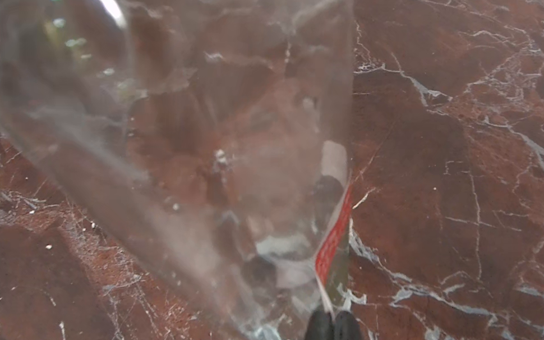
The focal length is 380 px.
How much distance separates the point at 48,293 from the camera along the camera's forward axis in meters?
0.25

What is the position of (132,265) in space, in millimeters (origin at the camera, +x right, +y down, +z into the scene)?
(-79, 49, 248)

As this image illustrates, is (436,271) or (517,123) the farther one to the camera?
(517,123)

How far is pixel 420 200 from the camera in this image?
235 millimetres

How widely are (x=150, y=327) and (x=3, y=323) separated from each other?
0.08 metres

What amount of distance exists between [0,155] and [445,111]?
1.072 ft

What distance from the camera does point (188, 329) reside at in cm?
22.4

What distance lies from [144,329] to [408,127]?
7.82 inches

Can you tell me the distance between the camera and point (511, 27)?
0.974 feet

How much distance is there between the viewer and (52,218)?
273mm

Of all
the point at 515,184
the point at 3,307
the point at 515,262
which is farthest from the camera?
the point at 3,307

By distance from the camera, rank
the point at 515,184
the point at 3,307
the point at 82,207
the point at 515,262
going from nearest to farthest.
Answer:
the point at 515,262 < the point at 515,184 < the point at 3,307 < the point at 82,207

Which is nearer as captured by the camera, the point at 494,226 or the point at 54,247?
the point at 494,226

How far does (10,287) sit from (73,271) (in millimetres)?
34

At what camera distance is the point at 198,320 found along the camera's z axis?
22.5cm

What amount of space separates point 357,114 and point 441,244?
0.345 feet

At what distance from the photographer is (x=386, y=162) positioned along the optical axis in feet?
0.83

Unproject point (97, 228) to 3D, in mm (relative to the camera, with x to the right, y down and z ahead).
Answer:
(-106, 31, 264)

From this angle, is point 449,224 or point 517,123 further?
point 517,123

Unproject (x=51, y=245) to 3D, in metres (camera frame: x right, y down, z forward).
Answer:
(-0.131, 0.040, 0.264)

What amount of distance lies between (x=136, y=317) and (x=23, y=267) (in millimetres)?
80

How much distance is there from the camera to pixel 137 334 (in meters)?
0.23

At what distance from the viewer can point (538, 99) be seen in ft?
0.84
